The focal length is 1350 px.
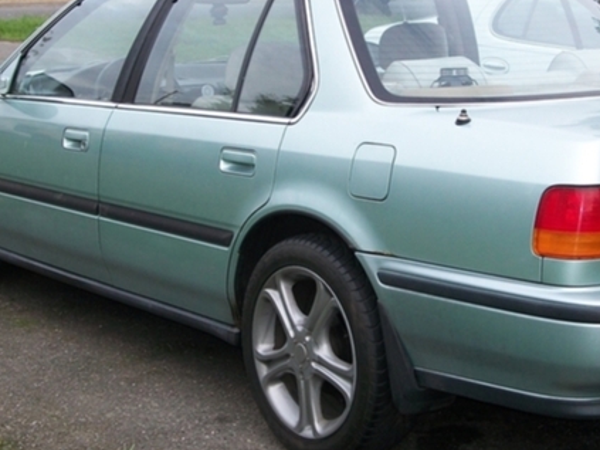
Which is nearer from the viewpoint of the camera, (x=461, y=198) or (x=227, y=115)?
(x=461, y=198)

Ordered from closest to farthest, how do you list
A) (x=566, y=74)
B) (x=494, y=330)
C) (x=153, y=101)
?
(x=494, y=330) < (x=566, y=74) < (x=153, y=101)

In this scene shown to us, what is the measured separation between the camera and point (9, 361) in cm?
539

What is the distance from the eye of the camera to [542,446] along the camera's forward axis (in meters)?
4.44

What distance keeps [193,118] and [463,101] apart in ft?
3.59

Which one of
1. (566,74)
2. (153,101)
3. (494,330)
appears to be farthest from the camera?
(153,101)

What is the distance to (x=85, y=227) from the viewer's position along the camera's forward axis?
5.18 meters

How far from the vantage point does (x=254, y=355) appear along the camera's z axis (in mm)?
4436

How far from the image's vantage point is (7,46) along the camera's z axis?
19.1 metres

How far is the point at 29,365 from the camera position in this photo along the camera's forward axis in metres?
5.33

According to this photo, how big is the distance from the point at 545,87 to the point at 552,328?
991 millimetres

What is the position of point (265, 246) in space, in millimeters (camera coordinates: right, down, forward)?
(-112, 70, 4443)

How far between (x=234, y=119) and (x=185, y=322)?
30.8 inches

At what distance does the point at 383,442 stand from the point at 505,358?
0.66m

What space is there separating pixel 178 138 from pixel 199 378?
1003 mm

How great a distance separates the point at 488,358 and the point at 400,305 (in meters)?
0.32

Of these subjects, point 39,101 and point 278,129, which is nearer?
point 278,129

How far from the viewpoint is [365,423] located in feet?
13.1

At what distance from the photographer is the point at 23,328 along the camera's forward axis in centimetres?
584

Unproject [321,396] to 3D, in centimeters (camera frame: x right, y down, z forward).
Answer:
(7, 54, 427)

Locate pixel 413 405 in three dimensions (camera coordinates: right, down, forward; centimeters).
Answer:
(33, 52, 392)

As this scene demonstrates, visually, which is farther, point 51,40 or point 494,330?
point 51,40

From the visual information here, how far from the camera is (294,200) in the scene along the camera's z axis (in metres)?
4.15
